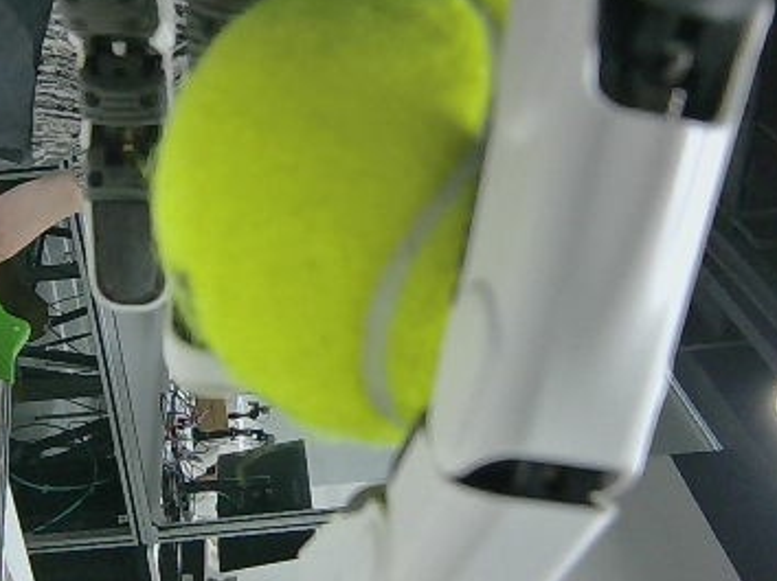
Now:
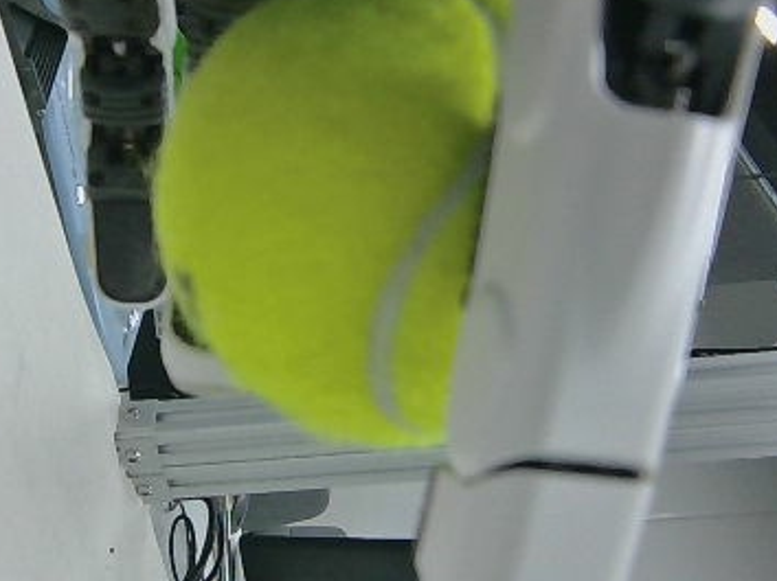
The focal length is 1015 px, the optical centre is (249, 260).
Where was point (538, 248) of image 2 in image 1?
moved
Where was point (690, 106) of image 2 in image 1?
on the gripper
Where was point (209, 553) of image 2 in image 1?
out of view
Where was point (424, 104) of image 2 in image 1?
moved
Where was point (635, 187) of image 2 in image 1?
moved
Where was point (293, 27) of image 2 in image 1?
moved
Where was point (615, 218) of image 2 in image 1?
moved
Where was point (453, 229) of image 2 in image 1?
moved
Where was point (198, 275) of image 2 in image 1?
moved
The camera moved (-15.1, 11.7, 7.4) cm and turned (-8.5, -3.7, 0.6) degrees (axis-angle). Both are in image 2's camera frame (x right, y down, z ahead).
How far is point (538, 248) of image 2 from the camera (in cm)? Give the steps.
Same point in image 1: it moved, so can't triangulate
Depth by eye ≈ 7.9 cm
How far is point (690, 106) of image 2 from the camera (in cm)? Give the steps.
Same point in image 1: it moves with the camera, so can't triangulate
Depth by eye ≈ 7.5 cm
